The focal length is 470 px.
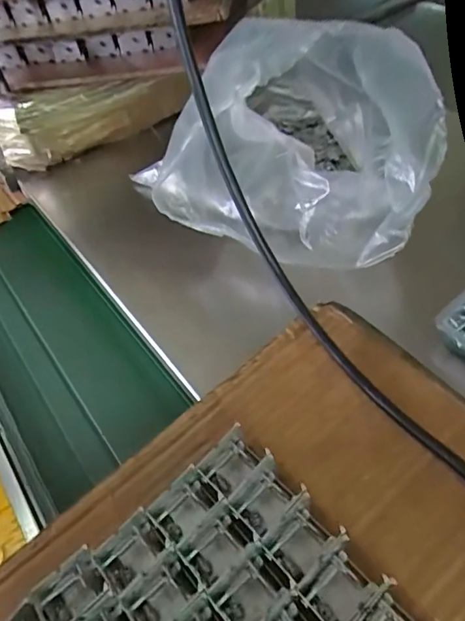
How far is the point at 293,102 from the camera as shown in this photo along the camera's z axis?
1.511 feet

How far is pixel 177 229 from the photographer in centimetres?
59.2

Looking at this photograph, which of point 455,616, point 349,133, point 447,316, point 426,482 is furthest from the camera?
point 349,133

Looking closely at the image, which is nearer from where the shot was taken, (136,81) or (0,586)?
(0,586)

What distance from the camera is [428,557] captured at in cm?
21.5

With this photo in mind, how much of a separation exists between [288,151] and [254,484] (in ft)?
0.771

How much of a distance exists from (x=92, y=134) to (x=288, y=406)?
1.171 ft

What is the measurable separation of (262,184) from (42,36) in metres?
0.251

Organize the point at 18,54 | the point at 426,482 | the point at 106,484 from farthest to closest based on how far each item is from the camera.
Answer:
the point at 18,54, the point at 106,484, the point at 426,482

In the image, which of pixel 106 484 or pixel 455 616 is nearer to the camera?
pixel 455 616

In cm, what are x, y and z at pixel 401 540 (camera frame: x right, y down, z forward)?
(8.0, 10.8, 22.1)

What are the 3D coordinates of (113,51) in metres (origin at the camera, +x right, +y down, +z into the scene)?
(-0.116, -0.252, 0.460)

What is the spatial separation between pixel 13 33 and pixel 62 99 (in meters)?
0.080

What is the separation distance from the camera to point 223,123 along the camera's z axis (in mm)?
395

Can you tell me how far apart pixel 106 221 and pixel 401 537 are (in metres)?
0.450

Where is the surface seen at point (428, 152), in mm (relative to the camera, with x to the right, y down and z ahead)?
(108, -87, 260)

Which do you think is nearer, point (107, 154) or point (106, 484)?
point (106, 484)

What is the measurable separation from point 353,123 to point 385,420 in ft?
0.851

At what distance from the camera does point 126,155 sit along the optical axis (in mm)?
499

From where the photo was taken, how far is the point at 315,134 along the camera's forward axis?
448 millimetres

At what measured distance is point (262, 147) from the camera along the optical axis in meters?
0.360

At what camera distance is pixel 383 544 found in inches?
8.75

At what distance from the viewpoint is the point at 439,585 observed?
8.19 inches
